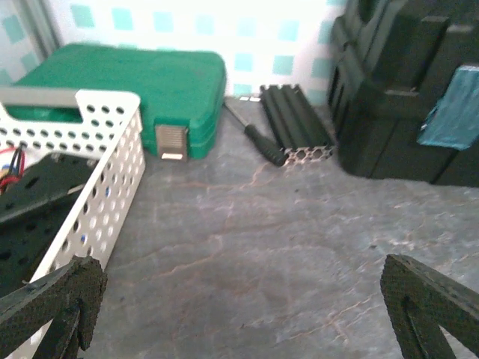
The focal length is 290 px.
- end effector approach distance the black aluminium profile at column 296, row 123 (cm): 29.8
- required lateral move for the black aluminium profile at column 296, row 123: right
